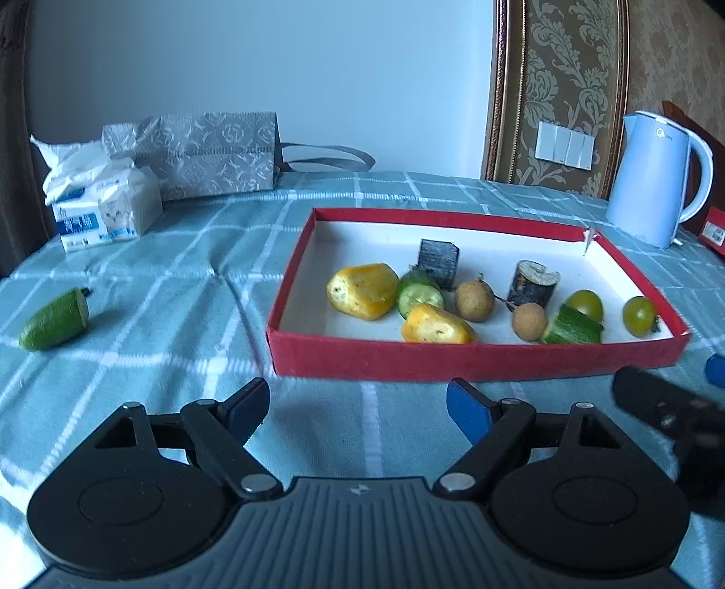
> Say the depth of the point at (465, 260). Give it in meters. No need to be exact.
Depth: 0.30 meters.
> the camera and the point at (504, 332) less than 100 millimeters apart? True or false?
false
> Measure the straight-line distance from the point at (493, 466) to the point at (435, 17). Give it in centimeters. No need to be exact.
Best guess: 80 centimeters.
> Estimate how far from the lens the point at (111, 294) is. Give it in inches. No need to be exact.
Its depth is about 10 inches.
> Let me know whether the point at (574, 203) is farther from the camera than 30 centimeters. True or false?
true
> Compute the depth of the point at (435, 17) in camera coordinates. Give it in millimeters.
520 millimeters or so.
